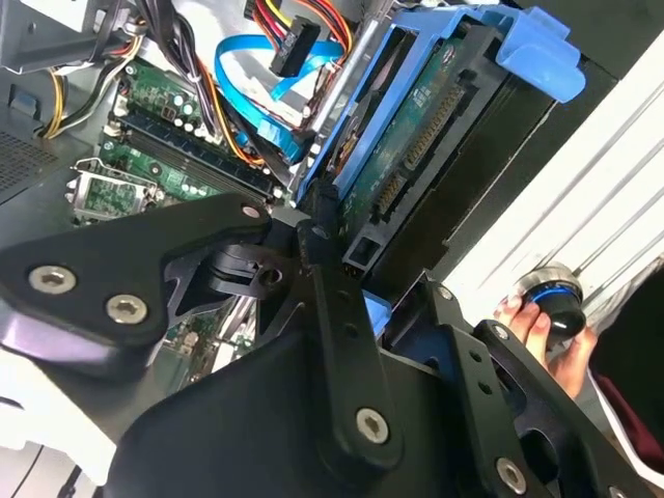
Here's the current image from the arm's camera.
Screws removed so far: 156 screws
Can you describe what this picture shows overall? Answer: A black mechanical gripper reaches into an open desktop computer, with green circuit boards, bundles of colored wires and a blue plastic drive holder in view. On the right, a person's hand is touching a round black knob-like object with a blue ring.
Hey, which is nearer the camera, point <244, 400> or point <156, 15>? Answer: Point <244, 400>.
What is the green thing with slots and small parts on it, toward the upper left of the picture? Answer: It is a computer motherboard.
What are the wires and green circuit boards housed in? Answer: They are inside an opened desktop computer case.
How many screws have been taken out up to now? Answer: 156 screws
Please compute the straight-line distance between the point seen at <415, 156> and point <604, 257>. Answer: 40.8 cm.
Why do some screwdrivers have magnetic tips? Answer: A magnetic tip holds a steel screw in place so it is less likely to fall off.
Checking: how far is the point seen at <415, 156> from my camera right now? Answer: 11.8 cm.
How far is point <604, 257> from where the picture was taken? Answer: 42.8 cm.
